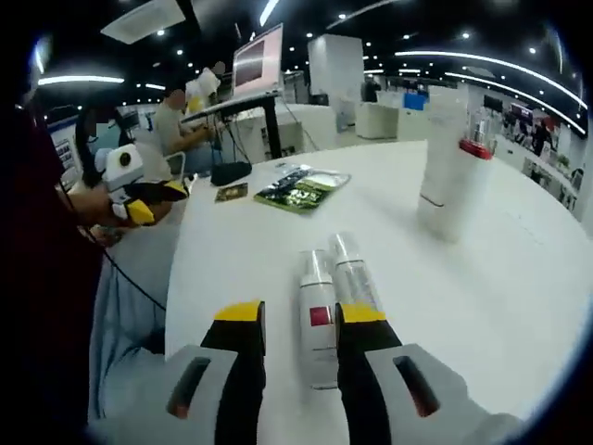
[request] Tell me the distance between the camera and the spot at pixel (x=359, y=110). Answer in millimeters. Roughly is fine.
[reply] 3113 millimeters
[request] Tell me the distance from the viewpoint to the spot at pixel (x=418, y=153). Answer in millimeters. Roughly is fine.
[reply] 492 millimeters
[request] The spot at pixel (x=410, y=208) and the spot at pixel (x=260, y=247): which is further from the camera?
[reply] the spot at pixel (x=410, y=208)
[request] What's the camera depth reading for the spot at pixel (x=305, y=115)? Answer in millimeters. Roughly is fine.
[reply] 1738 millimeters
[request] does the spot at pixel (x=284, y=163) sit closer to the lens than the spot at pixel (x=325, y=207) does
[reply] no
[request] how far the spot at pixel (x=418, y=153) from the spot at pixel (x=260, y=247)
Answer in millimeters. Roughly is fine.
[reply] 531 millimeters
